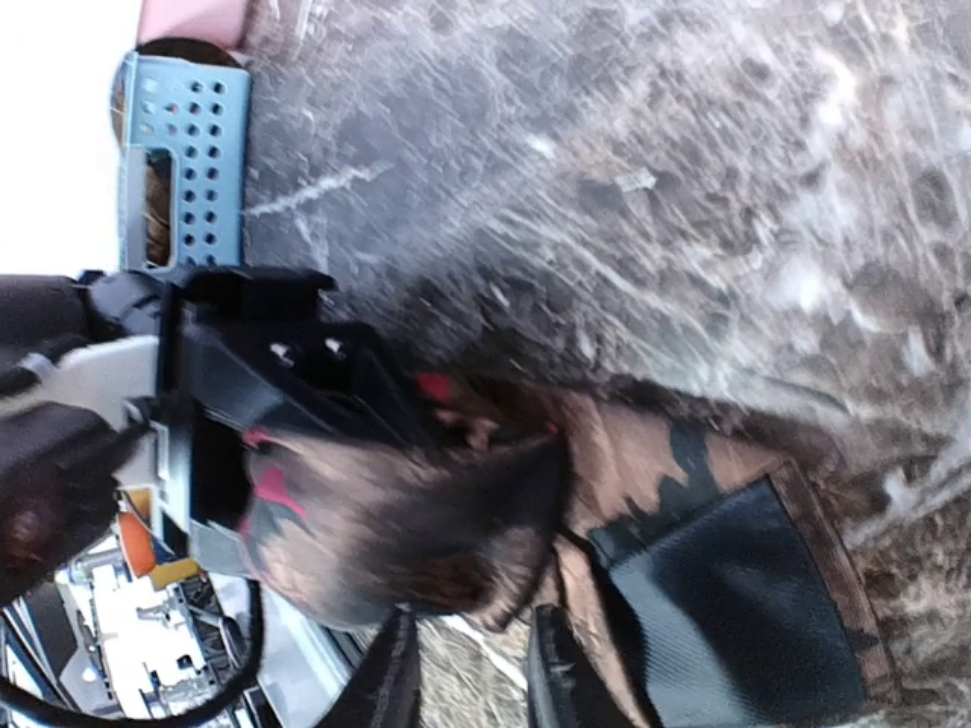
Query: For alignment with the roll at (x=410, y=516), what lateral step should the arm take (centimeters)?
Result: 1.3 cm left
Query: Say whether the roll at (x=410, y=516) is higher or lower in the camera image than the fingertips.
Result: higher
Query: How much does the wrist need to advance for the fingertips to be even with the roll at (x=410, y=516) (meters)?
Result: approx. 0.018 m
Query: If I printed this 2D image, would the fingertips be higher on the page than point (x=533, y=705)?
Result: yes
